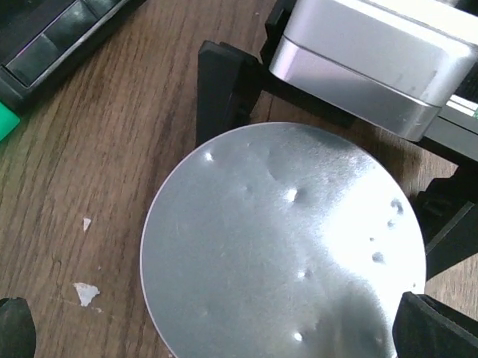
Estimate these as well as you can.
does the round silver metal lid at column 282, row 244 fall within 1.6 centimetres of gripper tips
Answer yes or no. No
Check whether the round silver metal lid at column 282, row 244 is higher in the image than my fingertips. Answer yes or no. Yes
